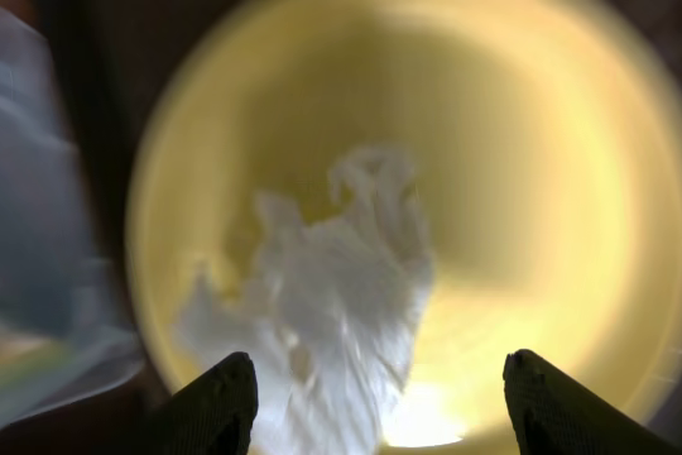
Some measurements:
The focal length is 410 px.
forward distance from the fingertips along the gripper's pointing direction to the yellow plate at [515, 89]	3.2 in
pre-approach TCP alignment for the yellow plate at [515, 89]	2.0 in to the right / 2.1 in up
